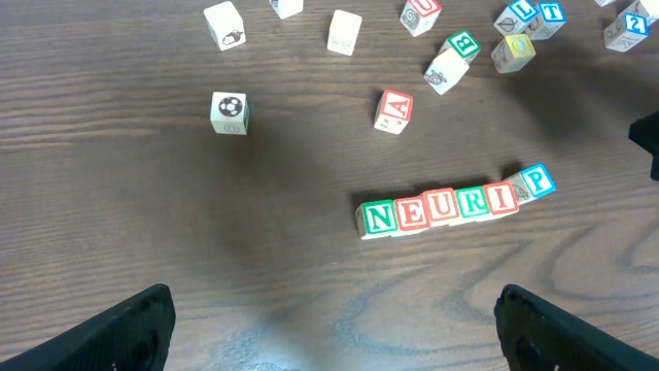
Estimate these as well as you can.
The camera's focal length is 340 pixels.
> Determine if the end effector, advanced 100 millimetres along its pointing direction, would still be short of the green block @ (472, 202).
yep
> How much reach is still needed along the approach axis to get level with the cube @ (230, 108)? Answer in a sentence.
Looking down the gripper's axis, the fingertips are behind the cube @ (230, 108) by 237 millimetres.
> how far left right up down to get on the cube @ (230, 108)
Answer in a sentence.
The in-plane displacement between the gripper axis and the cube @ (230, 108) amounts to 94 millimetres left and 1 millimetre up.
> Side of the green block @ (472, 202) with respect to the end effector: left or right? Answer in a sentence.
To center on the green block @ (472, 202), the arm must translate right.
